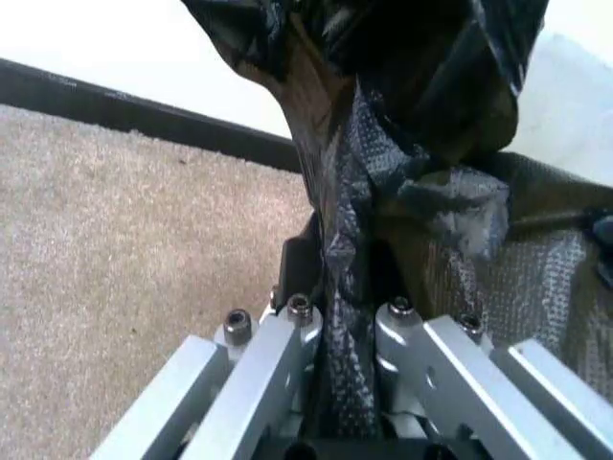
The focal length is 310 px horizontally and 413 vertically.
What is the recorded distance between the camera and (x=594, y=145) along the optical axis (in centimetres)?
61.4

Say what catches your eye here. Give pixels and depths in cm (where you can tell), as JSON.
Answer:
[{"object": "dark baseboard", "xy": [134, 109], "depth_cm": 45.9}, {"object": "bag", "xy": [349, 288]}, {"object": "carpet", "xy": [125, 231], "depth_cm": 41.0}]

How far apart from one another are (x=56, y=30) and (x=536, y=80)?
0.706 m

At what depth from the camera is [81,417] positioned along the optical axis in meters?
0.309

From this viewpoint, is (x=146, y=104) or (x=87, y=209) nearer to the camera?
(x=87, y=209)

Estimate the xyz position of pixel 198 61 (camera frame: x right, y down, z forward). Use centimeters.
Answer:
(-15.0, -18.1, 43.2)

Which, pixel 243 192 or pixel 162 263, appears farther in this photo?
pixel 243 192

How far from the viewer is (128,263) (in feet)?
1.294

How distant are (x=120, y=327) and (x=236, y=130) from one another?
27.7 centimetres

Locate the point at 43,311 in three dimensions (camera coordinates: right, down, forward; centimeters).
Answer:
(-28.7, 6.3, 33.5)

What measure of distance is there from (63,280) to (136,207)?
0.363ft

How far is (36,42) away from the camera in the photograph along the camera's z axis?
38.8 centimetres

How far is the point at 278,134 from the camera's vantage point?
0.529 meters

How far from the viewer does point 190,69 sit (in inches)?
17.20

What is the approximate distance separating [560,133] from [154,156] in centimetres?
72.7

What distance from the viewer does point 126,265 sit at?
0.392 m

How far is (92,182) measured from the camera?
421 mm

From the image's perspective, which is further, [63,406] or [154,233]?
[154,233]
